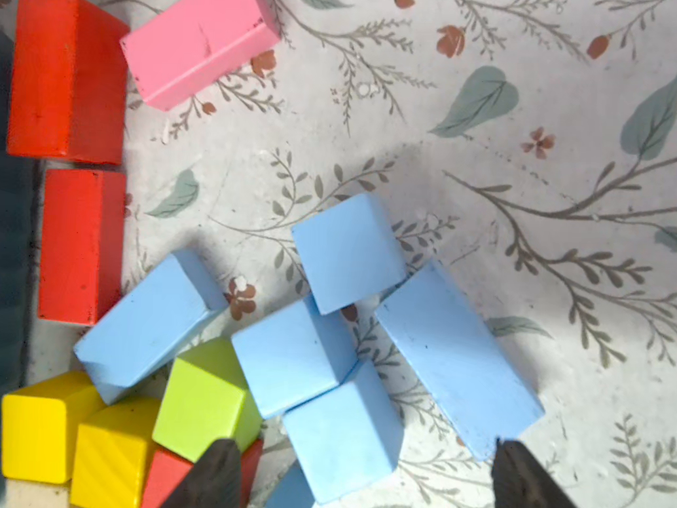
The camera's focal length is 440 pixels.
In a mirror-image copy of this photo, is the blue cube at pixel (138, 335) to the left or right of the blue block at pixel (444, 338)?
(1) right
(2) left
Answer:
1
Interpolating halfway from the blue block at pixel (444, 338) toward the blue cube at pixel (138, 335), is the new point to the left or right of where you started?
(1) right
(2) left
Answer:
2
